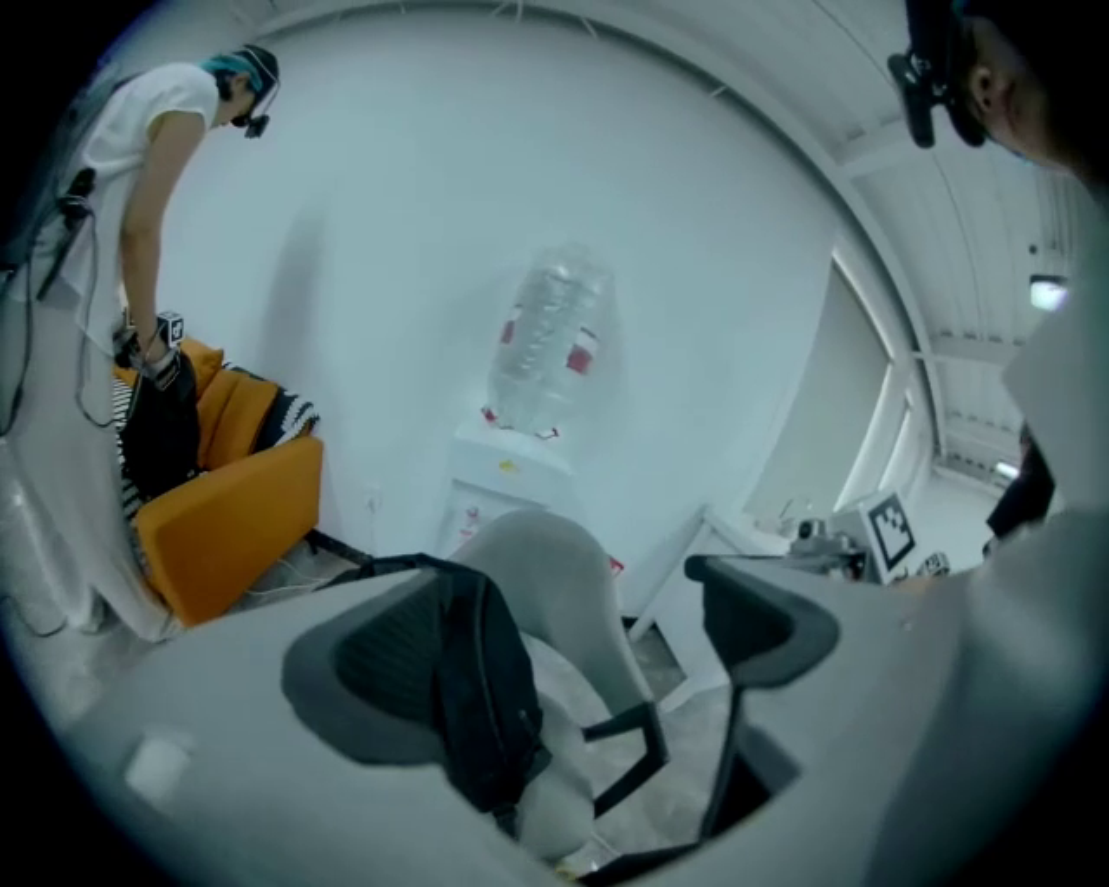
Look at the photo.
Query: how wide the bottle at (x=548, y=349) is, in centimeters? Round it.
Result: Somewhere near 23 cm.
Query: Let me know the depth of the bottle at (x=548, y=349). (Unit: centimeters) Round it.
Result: The bottle at (x=548, y=349) sits about 58 cm away.
